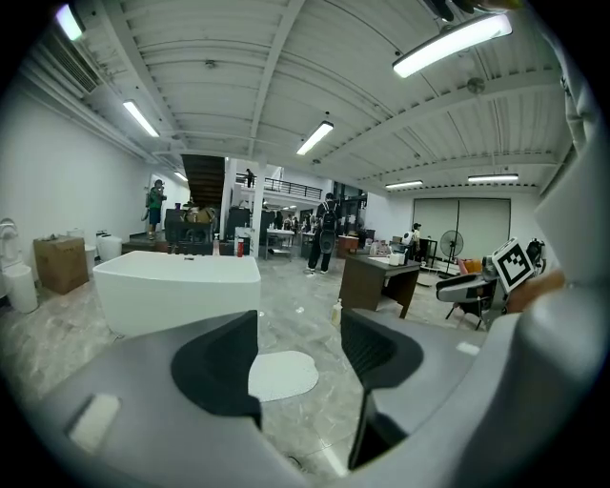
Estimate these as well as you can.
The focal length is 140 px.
Input: So which is further, the point at (x=239, y=152) or the point at (x=201, y=270)?
Output: The point at (x=239, y=152)
Input: So which is further, the point at (x=347, y=228) or the point at (x=329, y=252)?
Output: The point at (x=347, y=228)
Input: So which is further, the point at (x=281, y=155) or the point at (x=321, y=139)?
Output: The point at (x=281, y=155)
